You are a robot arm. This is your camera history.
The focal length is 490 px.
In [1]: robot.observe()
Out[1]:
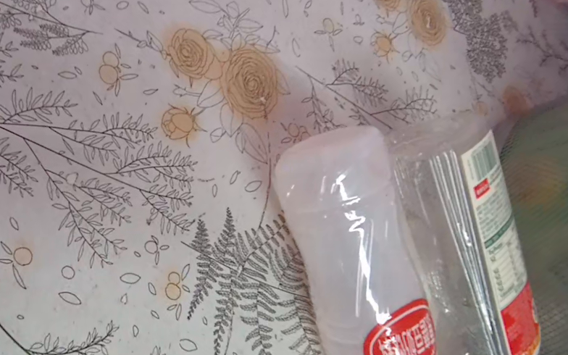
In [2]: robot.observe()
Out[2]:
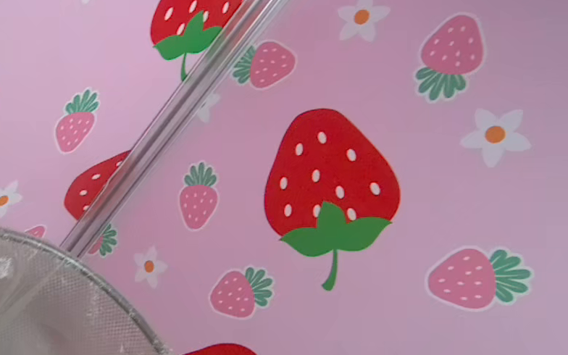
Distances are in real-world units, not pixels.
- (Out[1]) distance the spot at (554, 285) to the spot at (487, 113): 134 millimeters
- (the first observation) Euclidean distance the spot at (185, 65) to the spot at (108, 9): 50 millimeters
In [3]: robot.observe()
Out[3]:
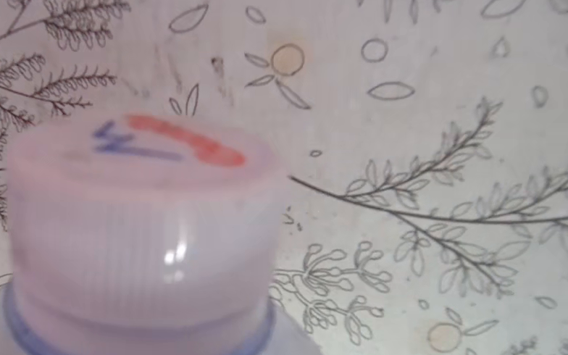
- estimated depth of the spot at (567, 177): 161 millimeters
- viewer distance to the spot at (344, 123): 149 millimeters
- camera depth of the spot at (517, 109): 156 millimeters
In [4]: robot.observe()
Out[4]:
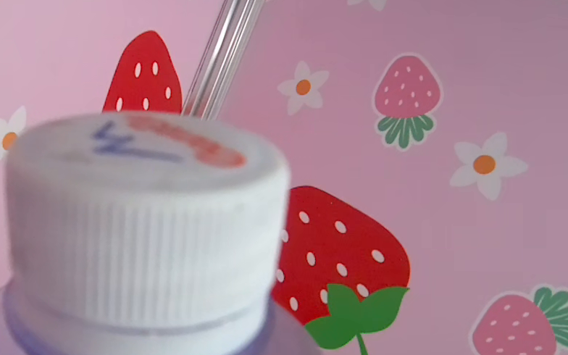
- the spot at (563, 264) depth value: 561 millimeters
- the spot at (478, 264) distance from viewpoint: 581 millimeters
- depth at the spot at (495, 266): 576 millimeters
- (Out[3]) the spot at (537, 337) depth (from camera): 167 millimeters
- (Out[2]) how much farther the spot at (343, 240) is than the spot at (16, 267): 317 millimeters
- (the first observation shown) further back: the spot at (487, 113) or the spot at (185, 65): the spot at (487, 113)
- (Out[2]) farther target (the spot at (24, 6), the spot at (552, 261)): the spot at (552, 261)
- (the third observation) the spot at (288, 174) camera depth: 149 millimeters
